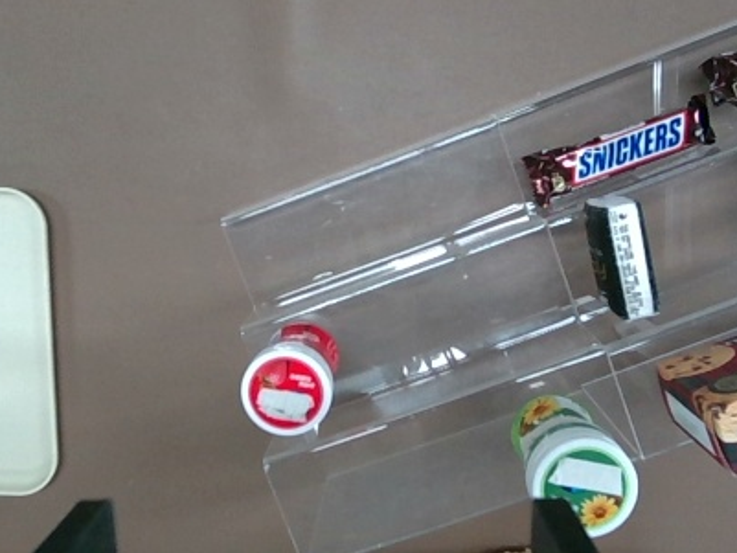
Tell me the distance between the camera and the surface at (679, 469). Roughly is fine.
About 59 cm
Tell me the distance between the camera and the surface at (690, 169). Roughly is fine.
About 55 cm
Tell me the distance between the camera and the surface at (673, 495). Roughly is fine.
About 60 cm
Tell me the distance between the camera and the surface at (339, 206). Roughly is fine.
About 57 cm
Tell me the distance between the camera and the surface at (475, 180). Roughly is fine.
About 57 cm
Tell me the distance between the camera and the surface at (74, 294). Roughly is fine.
About 60 cm
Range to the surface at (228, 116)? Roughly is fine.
About 57 cm
